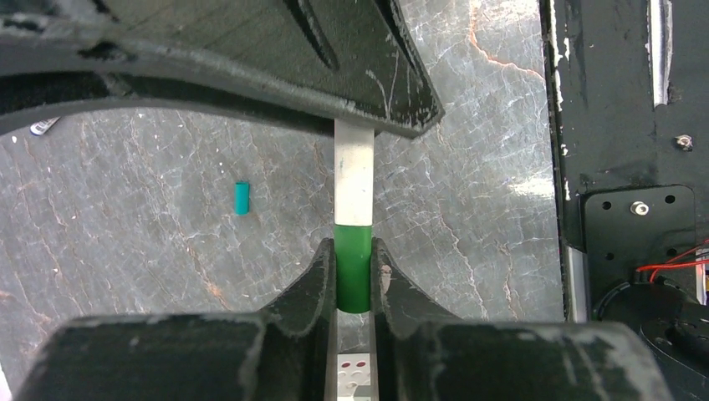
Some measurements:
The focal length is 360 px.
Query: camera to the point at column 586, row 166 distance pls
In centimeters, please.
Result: Roughly 27.3 cm from the viewpoint.
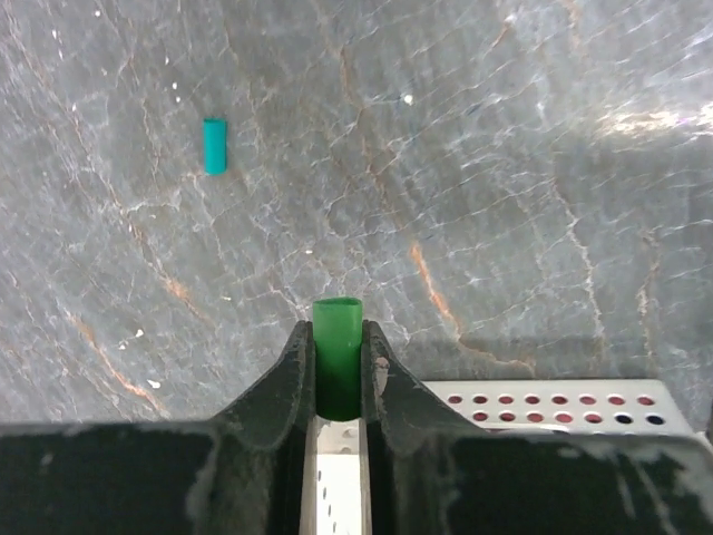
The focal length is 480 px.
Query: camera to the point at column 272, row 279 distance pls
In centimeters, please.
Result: Roughly 31.1 cm from the viewpoint.
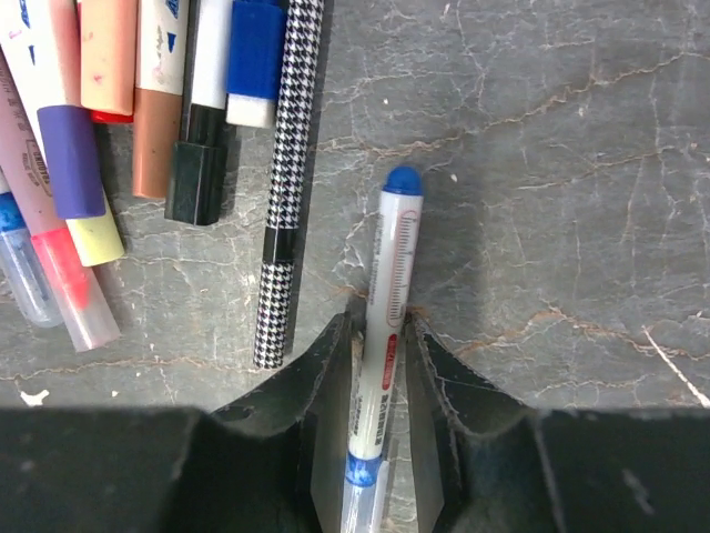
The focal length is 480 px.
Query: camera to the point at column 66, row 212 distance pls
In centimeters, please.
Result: Roughly 13.7 cm from the viewpoint.
